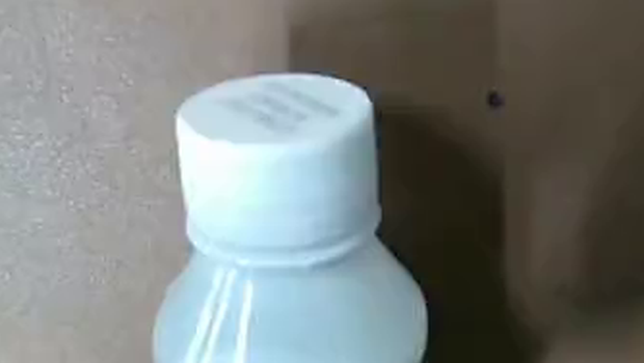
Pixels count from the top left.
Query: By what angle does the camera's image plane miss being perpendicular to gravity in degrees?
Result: 29
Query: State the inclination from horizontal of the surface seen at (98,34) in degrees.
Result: 0
